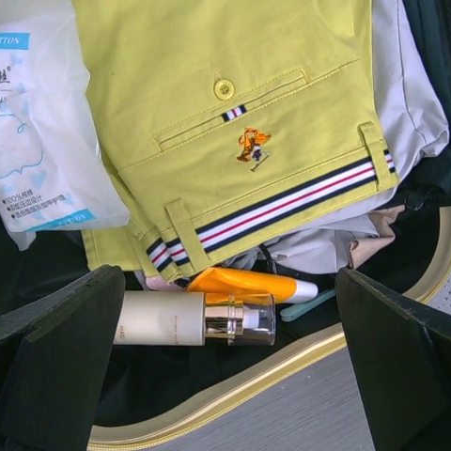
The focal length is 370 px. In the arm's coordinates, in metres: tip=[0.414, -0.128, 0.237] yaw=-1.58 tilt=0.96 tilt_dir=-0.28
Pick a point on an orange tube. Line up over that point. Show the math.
Orange tube: at (260, 285)
Where the gripper would land: (167, 258)
Gap right in the image ≈ 0.080 m
Gap up in the image ≈ -0.024 m
Image right, in the arm's axes = (cos(yaw), sin(yaw)) = (cos(-1.58), sin(-1.58)) = (-0.009, -1.000)
Image up, in the arm's axes = (-sin(yaw), cos(yaw)) = (1.000, -0.009)
Move = gap right × image right + gap up × image up = 0.080 × (-0.009, -1.000) + (-0.024) × (1.000, -0.009) = (-0.025, -0.080) m
New position = tip + move = (0.414, -0.128) + (-0.025, -0.080) = (0.389, -0.208) m
Distance to move = √((-0.025)² + (-0.080)²) = 0.084 m
Already lined up (within 0.02 m)? 0.084 ≥ 0.02, so no
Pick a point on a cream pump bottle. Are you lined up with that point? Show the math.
Cream pump bottle: at (172, 320)
Where the gripper would land: (167, 258)
Gap right in the image ≈ 0.005 m
Gap up in the image ≈ -0.048 m
Image right, in the arm's axes = (cos(yaw), sin(yaw)) = (cos(-1.58), sin(-1.58)) = (-0.009, -1.000)
Image up, in the arm's axes = (-sin(yaw), cos(yaw)) = (1.000, -0.009)
Move = gap right × image right + gap up × image up = 0.005 × (-0.009, -1.000) + (-0.048) × (1.000, -0.009) = (-0.048, -0.005) m
New position = tip + move = (0.414, -0.128) + (-0.048, -0.005) = (0.366, -0.133) m
Distance to move = √((-0.048)² + (-0.005)²) = 0.048 m
Lined up (within 0.02 m)? 0.048 ≥ 0.02, so no
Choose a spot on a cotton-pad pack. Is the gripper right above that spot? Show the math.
Cotton-pad pack: at (22, 123)
Where the gripper would land: (167, 258)
Gap right in the image ≈ -0.092 m
Gap up in the image ≈ 0.081 m
Image right, in the arm's axes = (cos(yaw), sin(yaw)) = (cos(-1.58), sin(-1.58)) = (-0.009, -1.000)
Image up, in the arm's axes = (-sin(yaw), cos(yaw)) = (1.000, -0.009)
Move = gap right × image right + gap up × image up = -0.092 × (-0.009, -1.000) + 0.081 × (1.000, -0.009) = (0.082, 0.091) m
New position = tip + move = (0.414, -0.128) + (0.082, 0.091) = (0.496, -0.037) m
Distance to move = √(0.082² + 0.091²) = 0.122 m
Lined up (within 0.02 m)? 0.122 ≥ 0.02, so no
